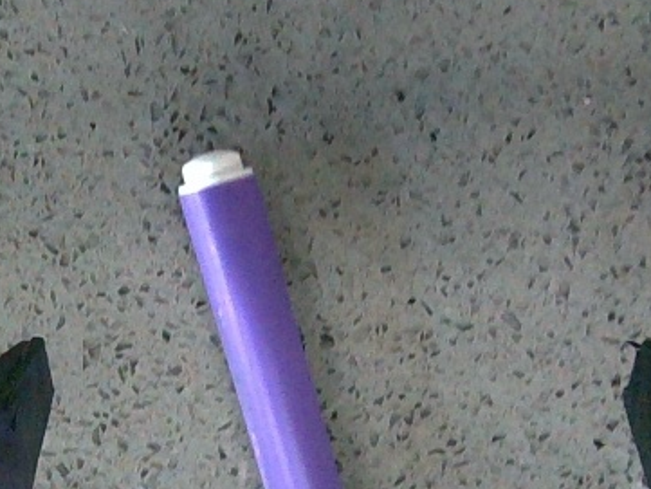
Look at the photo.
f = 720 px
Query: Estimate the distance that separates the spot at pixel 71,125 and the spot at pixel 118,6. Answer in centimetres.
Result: 2.6
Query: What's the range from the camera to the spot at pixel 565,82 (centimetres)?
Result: 15.1
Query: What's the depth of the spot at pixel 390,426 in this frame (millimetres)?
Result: 154
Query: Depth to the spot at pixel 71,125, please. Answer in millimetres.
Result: 144
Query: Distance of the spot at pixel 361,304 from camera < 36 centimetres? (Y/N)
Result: Y
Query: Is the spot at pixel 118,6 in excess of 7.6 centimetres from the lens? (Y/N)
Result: Y
